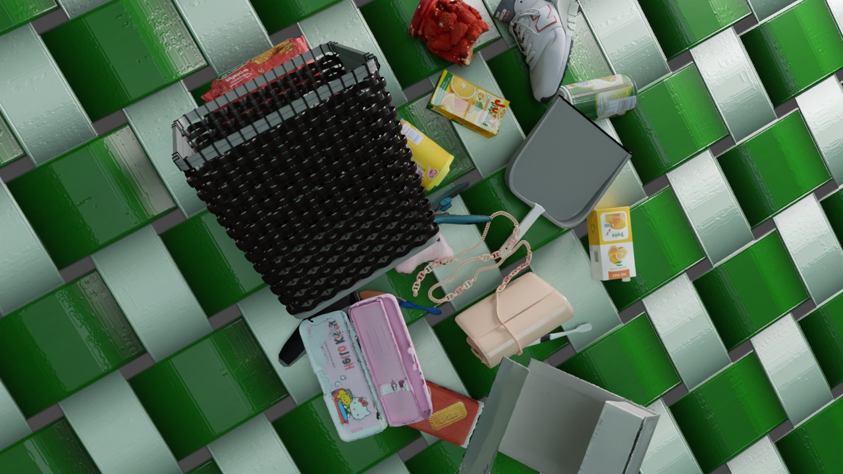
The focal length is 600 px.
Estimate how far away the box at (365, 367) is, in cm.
89.8
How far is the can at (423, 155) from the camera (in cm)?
93.6
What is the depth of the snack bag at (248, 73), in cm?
89.2
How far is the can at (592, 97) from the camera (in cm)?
98.5
